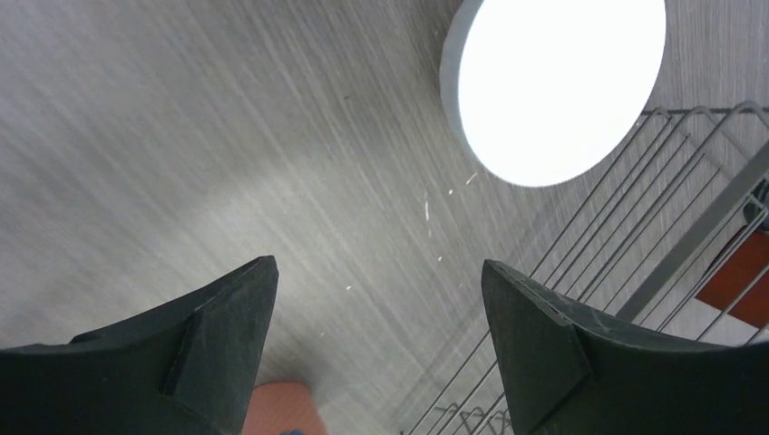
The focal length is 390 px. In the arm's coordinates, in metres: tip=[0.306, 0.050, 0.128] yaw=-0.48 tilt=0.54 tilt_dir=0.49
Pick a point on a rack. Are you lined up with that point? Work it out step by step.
Rack: pixel (666, 217)
Where the gripper would land: (320, 176)
Gap right in the image: about 0.316 m
Gap up in the image: about -0.070 m
Image right, in the arm's axes = (cos(yaw), sin(yaw)) = (cos(-0.48), sin(-0.48)) = (0.887, -0.462)
Image up, in the arm's axes = (-sin(yaw), cos(yaw)) = (0.462, 0.887)
Move = gap right * image right + gap up * image up = 0.316 * (0.887, -0.462) + (-0.070) * (0.462, 0.887) = (0.248, -0.208) m
New position = tip + move = (0.306, 0.050) + (0.248, -0.208) = (0.554, -0.158) m
Distance to move = sqrt(0.248^2 + (-0.208)^2) = 0.324 m
Lined up (within 0.02 m)? 0.324 >= 0.02, so no
